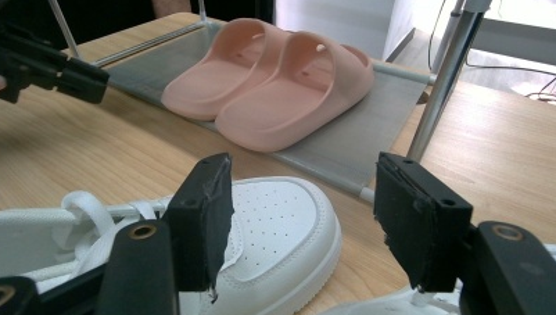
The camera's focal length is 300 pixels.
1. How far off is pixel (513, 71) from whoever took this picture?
approx. 184.4 cm
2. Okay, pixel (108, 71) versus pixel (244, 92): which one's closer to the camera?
pixel (244, 92)
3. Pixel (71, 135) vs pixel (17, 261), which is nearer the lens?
pixel (17, 261)
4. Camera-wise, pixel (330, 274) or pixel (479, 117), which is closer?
pixel (330, 274)
